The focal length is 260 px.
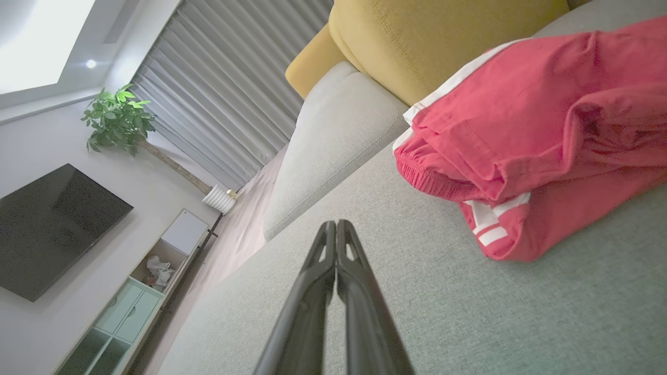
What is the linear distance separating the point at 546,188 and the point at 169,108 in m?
4.544

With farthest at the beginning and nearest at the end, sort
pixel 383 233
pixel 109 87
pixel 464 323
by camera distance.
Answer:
pixel 109 87
pixel 383 233
pixel 464 323

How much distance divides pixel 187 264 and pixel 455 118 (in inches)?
114.31

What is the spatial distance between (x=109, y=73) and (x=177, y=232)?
2.612 m

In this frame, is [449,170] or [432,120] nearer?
[449,170]

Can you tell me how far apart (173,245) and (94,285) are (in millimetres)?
685

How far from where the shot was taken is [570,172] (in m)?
0.152

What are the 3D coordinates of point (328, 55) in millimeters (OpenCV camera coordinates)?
(-58, -1522, 2540)

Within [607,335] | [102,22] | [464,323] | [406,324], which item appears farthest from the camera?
[102,22]

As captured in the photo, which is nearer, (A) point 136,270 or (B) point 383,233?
(B) point 383,233

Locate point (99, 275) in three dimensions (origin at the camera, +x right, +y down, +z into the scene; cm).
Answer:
(-208.0, 59.5, 220.9)

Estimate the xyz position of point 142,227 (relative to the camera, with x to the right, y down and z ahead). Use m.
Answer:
(-2.091, 0.207, 2.763)

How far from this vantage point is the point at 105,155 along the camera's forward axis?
2.874 meters

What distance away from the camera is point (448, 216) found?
23.5 centimetres

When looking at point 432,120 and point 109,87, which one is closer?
point 432,120

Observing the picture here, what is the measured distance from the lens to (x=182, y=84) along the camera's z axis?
349.6 centimetres

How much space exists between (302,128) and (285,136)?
9.111ft

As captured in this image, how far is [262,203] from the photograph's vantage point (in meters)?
2.510

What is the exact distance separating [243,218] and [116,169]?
1.674m

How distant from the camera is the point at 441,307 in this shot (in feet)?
0.627

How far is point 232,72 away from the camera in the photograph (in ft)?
11.295

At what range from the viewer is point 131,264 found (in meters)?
2.470

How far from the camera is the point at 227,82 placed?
3505 mm
